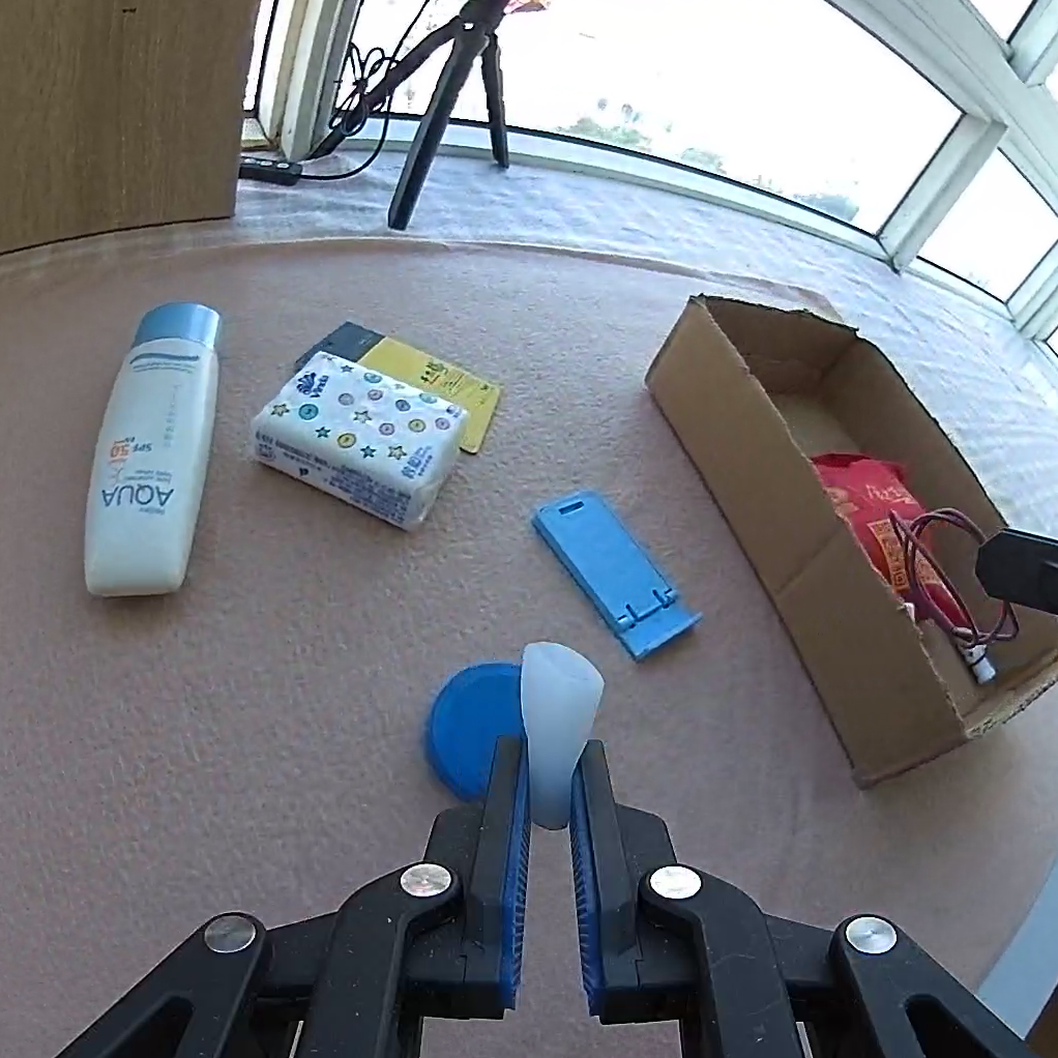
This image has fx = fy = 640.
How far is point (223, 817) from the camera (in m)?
0.166
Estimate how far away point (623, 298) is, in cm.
40.4
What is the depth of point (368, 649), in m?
0.212
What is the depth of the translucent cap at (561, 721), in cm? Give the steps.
Physical span: about 3.4 cm
Edges: (561, 645), (561, 827)
Span in pixels = 827 - 645 = 182 px
Depth = focal length * physical span / span in pixels = 640 * 3.4 / 182 = 12.0 cm
